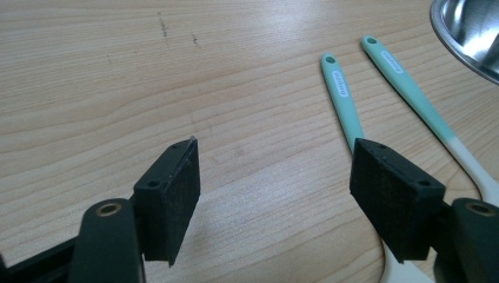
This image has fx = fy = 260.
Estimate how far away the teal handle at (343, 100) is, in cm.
17.8
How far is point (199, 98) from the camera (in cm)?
17.4
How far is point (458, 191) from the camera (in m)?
0.161
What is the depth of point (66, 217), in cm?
13.1
